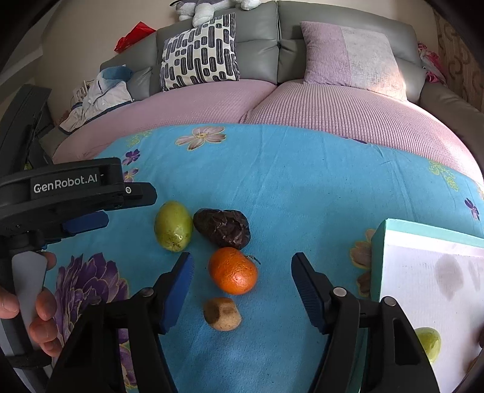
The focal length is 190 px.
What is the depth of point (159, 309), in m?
0.064
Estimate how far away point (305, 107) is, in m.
0.337
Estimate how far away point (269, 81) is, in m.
0.701
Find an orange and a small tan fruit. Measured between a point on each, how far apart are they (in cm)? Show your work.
Orange: pixel (234, 273), depth ≈ 11.3 cm
Small tan fruit: pixel (220, 313), depth ≈ 10.2 cm
Gap in the image plane ≈ 2.5 cm
Depth gap = 11.3 - 10.2 = 1.1 cm
Distance = √(gap in the image plane² + depth gap²) = √(2.5² + 1.1²) = 2.7 cm
